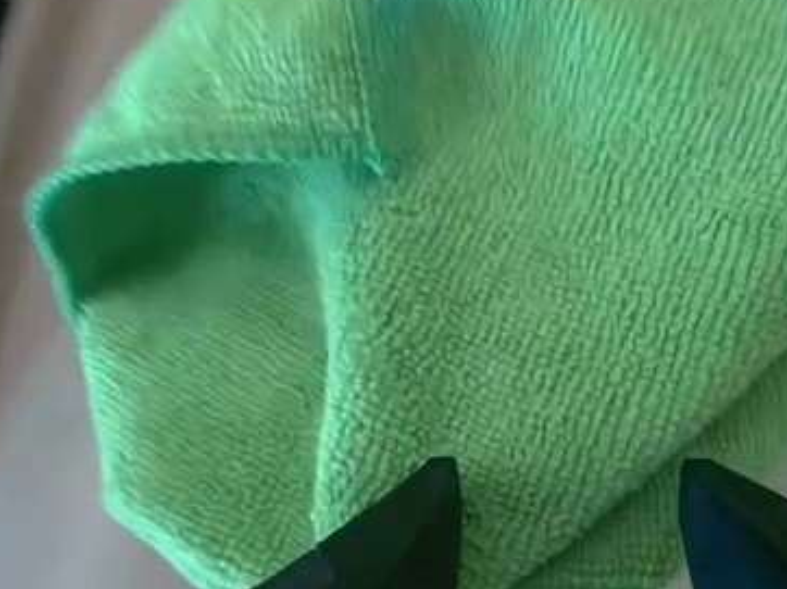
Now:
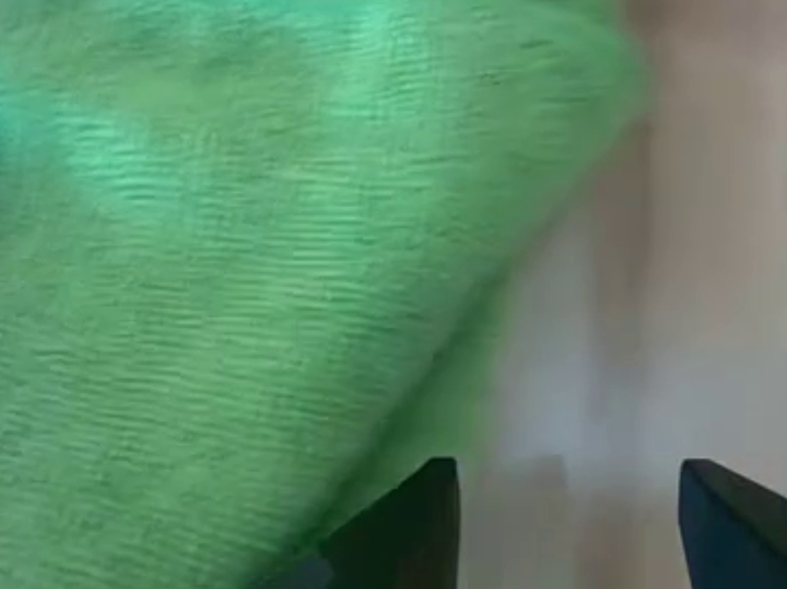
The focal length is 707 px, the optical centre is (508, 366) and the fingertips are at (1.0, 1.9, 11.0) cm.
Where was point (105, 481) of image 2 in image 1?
[557, 349]
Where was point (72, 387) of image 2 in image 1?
[534, 258]
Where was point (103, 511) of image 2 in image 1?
[555, 376]
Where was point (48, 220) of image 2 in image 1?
[525, 98]
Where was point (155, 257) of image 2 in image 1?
[620, 144]
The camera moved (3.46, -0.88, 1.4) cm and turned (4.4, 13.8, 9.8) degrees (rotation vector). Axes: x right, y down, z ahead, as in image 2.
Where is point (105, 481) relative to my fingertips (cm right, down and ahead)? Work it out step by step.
In image 1: (557, 349)
Lens distortion: small
Without the rotation = (557, 349) rotated by (-4.4, -13.8, -9.8) degrees = (387, 410)
Shift in x = 387 - 105 = 282 px
Pixels from centre = 387 - 508 = -121 px
Depth = (focal length * move right - pixels from centre * move ahead) / shift = (707 * 3.46 - (-121) * 1.4) / 282 = (2446.22 - (-169.4)) / 282 = 2615.62 / 282 = 9.3 cm
Right of the camera = (x - centre x) * depth / focal length = (105 - 508) * 9.3 / 707 = -5.3 cm
Down from the camera = (y - centre y) * depth / focal length = (481 - 366) * 9.3 / 707 = 1.5 cm
From the fingertips = (right, down, depth) - fingertips = (-5.3, 1.5, 9.3) - (1.0, 1.9, 11.0) = (-6.3, -0.4, -1.7) cm
Would closing now pinch that exact spot? no
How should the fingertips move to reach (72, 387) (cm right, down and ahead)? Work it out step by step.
In image 1: (534, 258)
Lens distortion: small
Without the rotation = (534, 258) rotated by (-4.4, -13.8, -9.8) degrees = (348, 323)
Shift in x = 348 - 72 = 276 px
Pixels from centre = 348 - 508 = -160 px
Depth = (focal length * move right - pixels from centre * move ahead) / shift = (707 * 3.46 - (-160) * 1.4) / 276 = (2446.22 - (-224)) / 276 = 2670.22 / 276 = 9.7 cm
Right of the camera = (x - centre x) * depth / focal length = (72 - 508) * 9.7 / 707 = -6.0 cm
Down from the camera = (y - centre y) * depth / focal length = (387 - 366) * 9.7 / 707 = 0.3 cm
From the fingertips = (right, down, depth) - fingertips = (-6.0, 0.3, 9.7) - (1.0, 1.9, 11.0) = (-7.0, -1.6, -1.3) cm
Would closing now pinch that exact spot? no
